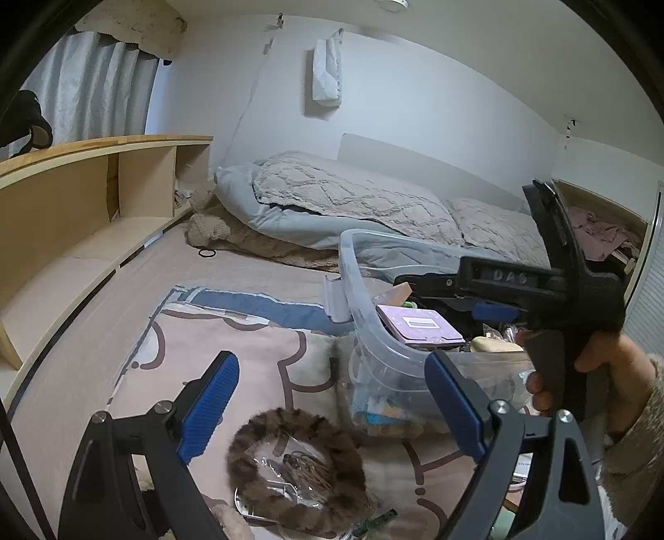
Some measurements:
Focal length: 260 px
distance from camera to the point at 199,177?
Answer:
Roughly 96.1cm.
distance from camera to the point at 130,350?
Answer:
Roughly 28.8cm.
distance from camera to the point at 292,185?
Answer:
Roughly 67.1cm.
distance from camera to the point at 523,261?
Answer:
Roughly 83.1cm.
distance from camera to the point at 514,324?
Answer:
Roughly 20.9cm.
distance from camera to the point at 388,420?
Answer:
Roughly 25.6cm.
